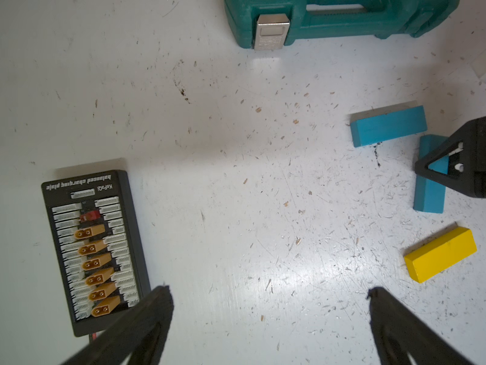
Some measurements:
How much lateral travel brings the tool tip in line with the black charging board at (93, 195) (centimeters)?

left: 17.1 cm

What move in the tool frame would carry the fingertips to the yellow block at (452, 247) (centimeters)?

right: 23.4 cm; down: 10.1 cm; forward: 13.5 cm

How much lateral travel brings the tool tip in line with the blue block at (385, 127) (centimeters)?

right: 13.7 cm

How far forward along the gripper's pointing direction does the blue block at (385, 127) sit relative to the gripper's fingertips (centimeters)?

18.0 cm

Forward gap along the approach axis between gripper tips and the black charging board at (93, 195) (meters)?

0.108 m

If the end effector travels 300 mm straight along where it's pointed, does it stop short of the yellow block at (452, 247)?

no

